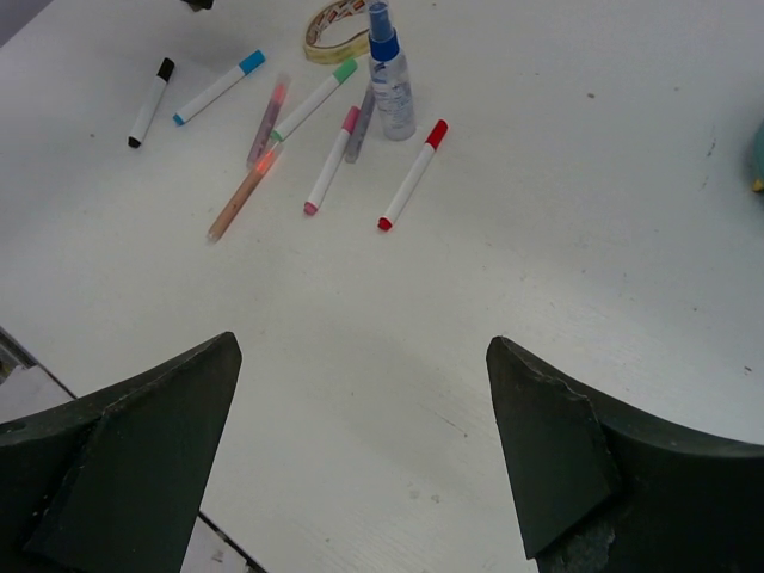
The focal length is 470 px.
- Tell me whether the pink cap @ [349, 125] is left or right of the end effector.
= left
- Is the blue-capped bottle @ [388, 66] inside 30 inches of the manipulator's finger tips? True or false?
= true
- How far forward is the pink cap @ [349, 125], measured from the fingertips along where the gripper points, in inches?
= 13.1
